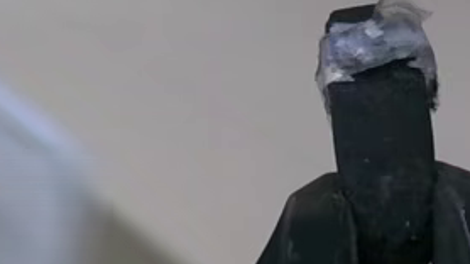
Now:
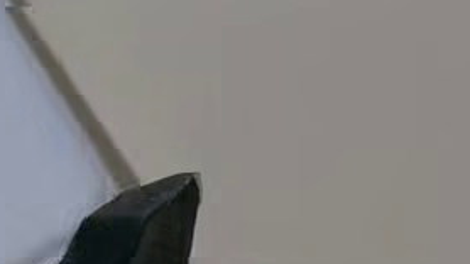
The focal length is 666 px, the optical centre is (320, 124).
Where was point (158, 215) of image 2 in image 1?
on the gripper
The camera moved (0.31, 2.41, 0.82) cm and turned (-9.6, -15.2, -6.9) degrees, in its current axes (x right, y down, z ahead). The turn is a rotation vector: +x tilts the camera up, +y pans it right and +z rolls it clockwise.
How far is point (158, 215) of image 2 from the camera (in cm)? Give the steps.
Match in image 1: it moves with the camera, so can't triangulate
Depth by eye ≈ 8.1 cm
